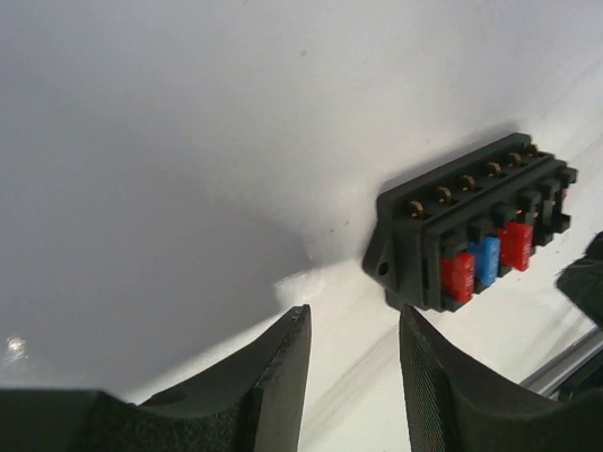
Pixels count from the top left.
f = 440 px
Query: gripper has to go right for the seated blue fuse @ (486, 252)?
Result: yes
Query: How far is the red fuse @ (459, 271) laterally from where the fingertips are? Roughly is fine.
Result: 4 centimetres to the right
